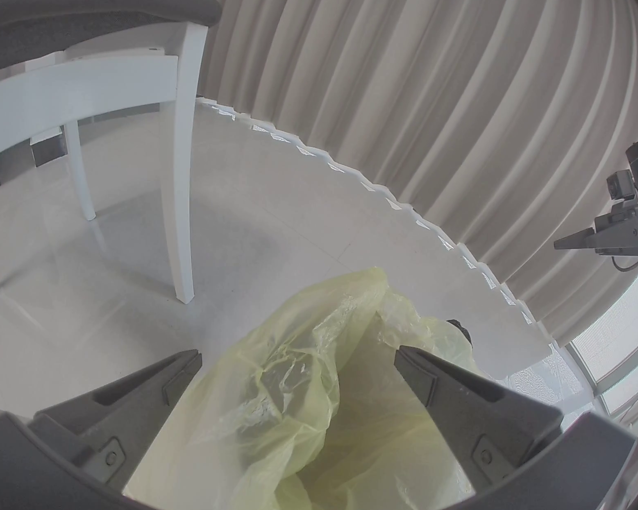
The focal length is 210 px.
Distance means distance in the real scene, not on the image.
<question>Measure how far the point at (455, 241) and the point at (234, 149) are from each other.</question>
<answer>126.3 centimetres</answer>
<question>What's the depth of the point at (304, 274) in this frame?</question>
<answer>54.6 centimetres</answer>
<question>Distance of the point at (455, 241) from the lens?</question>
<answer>109.9 centimetres</answer>
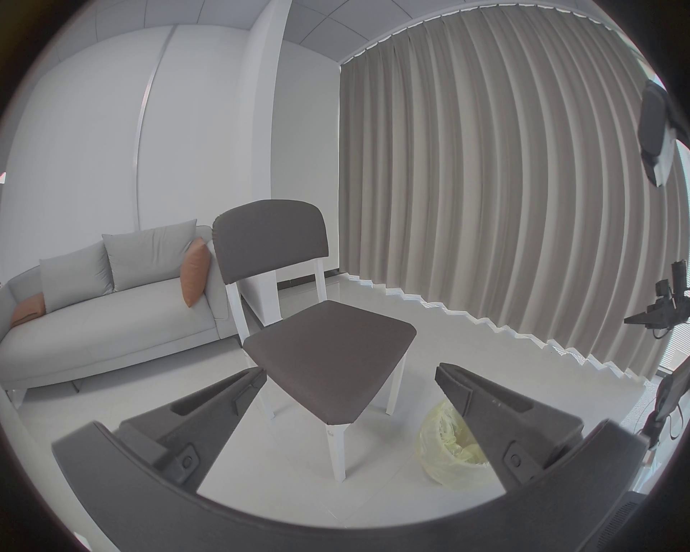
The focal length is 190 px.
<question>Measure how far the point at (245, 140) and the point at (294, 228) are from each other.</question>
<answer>83.8 centimetres</answer>
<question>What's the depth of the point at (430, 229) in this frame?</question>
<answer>148.4 centimetres</answer>
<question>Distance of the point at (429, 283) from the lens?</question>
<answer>154.8 centimetres</answer>
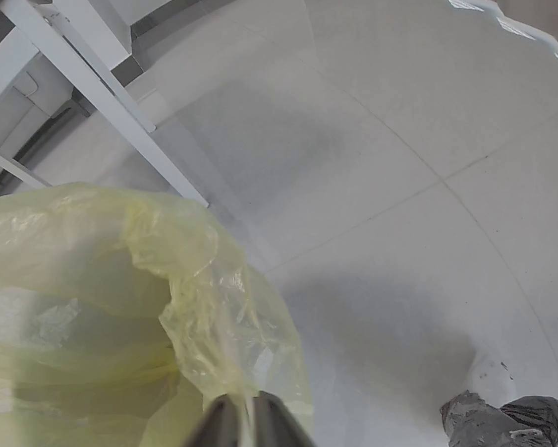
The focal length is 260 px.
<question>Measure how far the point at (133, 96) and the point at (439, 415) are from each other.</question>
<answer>120.1 centimetres</answer>
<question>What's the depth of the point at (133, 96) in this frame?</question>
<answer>84.7 centimetres</answer>
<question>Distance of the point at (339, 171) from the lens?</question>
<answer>43.6 centimetres</answer>
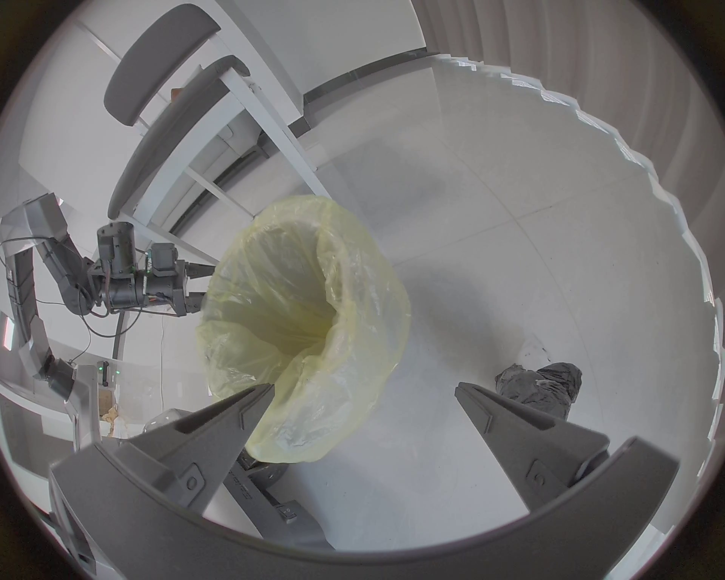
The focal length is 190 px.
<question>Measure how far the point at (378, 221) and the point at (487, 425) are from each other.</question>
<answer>47.5 centimetres</answer>
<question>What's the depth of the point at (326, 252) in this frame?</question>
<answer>16.4 centimetres</answer>
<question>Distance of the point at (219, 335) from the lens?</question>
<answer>19.5 centimetres</answer>
